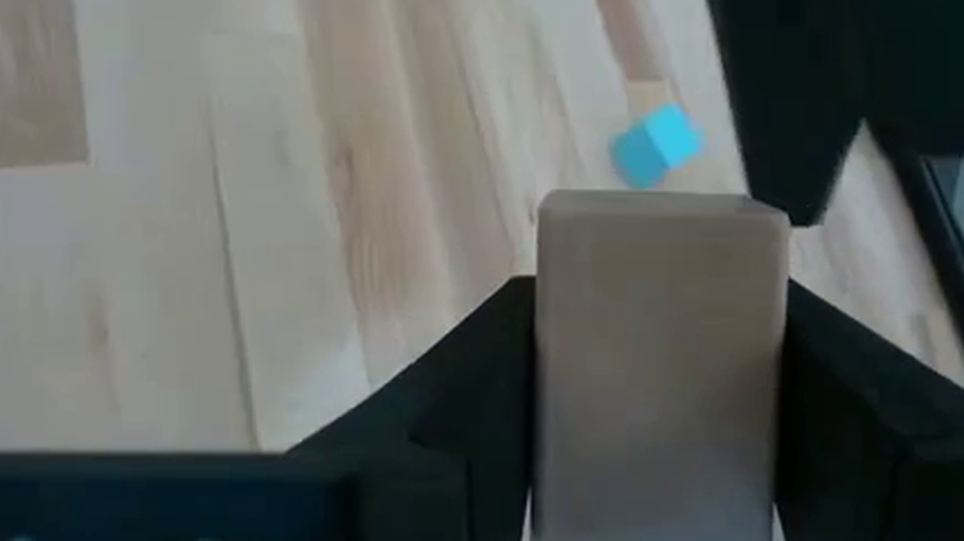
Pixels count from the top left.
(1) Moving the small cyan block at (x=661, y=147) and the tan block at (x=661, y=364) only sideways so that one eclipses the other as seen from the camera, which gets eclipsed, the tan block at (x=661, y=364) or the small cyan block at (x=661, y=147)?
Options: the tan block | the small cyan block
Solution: the small cyan block
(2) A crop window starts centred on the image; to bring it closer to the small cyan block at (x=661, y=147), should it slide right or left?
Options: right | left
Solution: right
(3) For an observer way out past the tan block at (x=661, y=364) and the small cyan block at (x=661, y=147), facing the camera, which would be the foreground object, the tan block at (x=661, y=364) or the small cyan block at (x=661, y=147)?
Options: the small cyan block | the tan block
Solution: the small cyan block
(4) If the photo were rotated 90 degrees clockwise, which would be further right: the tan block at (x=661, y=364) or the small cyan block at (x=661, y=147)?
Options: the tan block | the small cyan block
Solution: the small cyan block
